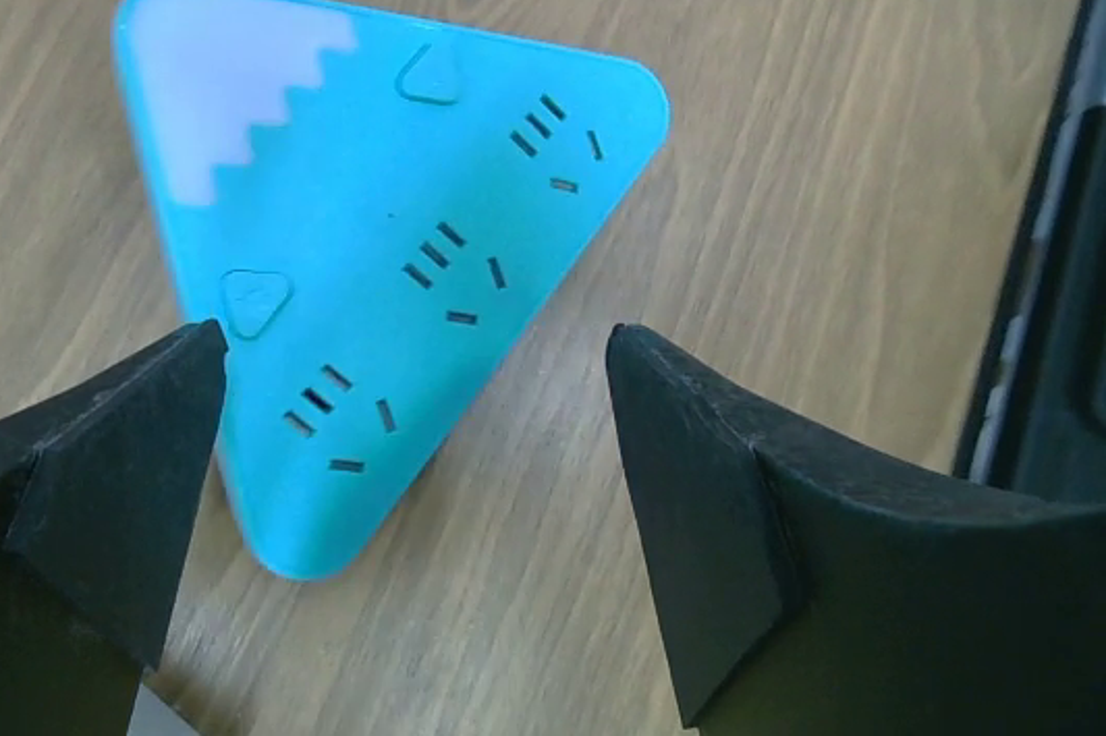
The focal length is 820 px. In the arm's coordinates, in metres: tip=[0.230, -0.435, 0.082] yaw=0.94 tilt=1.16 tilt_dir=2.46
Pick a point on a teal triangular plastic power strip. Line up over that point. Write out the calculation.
Teal triangular plastic power strip: at (380, 218)
Going straight down, the gripper lands at: (403, 361)
Error right in the image: about -0.007 m
Error up in the image: about 0.031 m
Image right, in the arm's axes = (cos(yaw), sin(yaw)) = (cos(0.94), sin(0.94)) = (0.590, 0.808)
Image up, in the arm's axes = (-sin(yaw), cos(yaw)) = (-0.808, 0.590)
Move = error right * image right + error up * image up = -0.007 * (0.590, 0.808) + 0.031 * (-0.808, 0.590) = (-0.029, 0.013) m
Target = tip + move = (0.230, -0.435) + (-0.029, 0.013) = (0.201, -0.422) m
Length of the move = sqrt((-0.029)^2 + 0.013^2) = 0.032 m
Lined up to begin with (within 0.02 m)? 0.032 >= 0.02, so no
